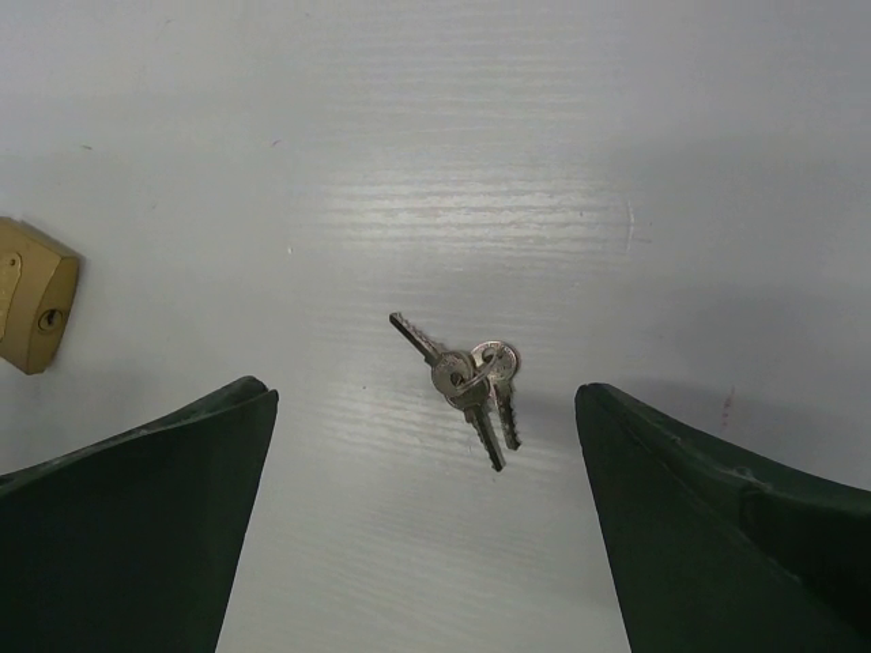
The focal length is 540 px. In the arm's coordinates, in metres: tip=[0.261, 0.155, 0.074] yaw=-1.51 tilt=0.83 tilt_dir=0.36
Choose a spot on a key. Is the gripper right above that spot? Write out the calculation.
Key: pixel (494, 353)
Where the gripper would land: (473, 358)
Error right in the picture ≈ 0.008 m
Error up in the picture ≈ 0.003 m
Picture right, in the arm's axes = (cos(yaw), sin(yaw)) = (cos(-1.51), sin(-1.51)) = (0.061, -0.998)
Picture up, in the arm's axes = (-sin(yaw), cos(yaw)) = (0.998, 0.061)
Move = error right × picture right + error up × picture up = 0.008 × (0.061, -0.998) + 0.003 × (0.998, 0.061) = (0.003, -0.008) m
New position = tip + move = (0.261, 0.155) + (0.003, -0.008) = (0.264, 0.147) m
Distance to move = √(0.003² + (-0.008)²) = 0.009 m
Lined up (within 0.02 m)? 0.009 < 0.02, so yes
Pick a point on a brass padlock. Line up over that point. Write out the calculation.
Brass padlock: pixel (37, 268)
Where the gripper would land: (473, 358)
Error right in the picture ≈ -0.216 m
Error up in the picture ≈ 0.033 m
Picture right, in the arm's axes = (cos(yaw), sin(yaw)) = (cos(-1.51), sin(-1.51)) = (0.061, -0.998)
Picture up, in the arm's axes = (-sin(yaw), cos(yaw)) = (0.998, 0.061)
Move = error right × picture right + error up × picture up = -0.216 × (0.061, -0.998) + 0.033 × (0.998, 0.061) = (0.020, 0.218) m
New position = tip + move = (0.261, 0.155) + (0.020, 0.218) = (0.281, 0.373) m
Distance to move = √(0.020² + 0.218²) = 0.219 m
Lined up already (within 0.02 m)? 0.219 ≥ 0.02, so no
